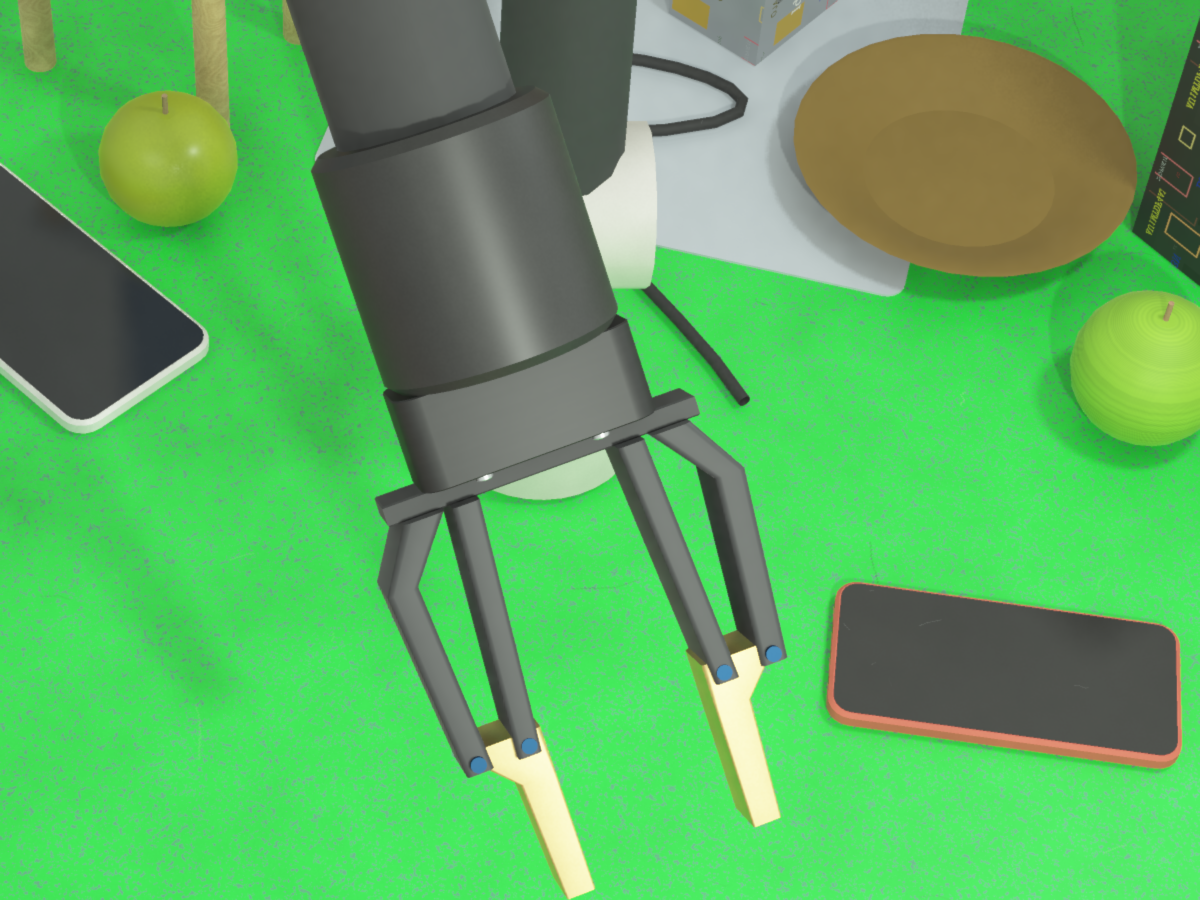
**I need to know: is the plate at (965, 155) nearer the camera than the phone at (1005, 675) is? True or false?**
False.

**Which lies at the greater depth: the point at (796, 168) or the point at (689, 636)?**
The point at (796, 168).

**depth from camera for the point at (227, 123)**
1.29 metres.

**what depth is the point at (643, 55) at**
1.34 metres.

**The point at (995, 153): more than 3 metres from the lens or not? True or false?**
False.

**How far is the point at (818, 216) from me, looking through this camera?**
1.29 metres.

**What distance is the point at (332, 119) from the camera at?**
0.74 metres.

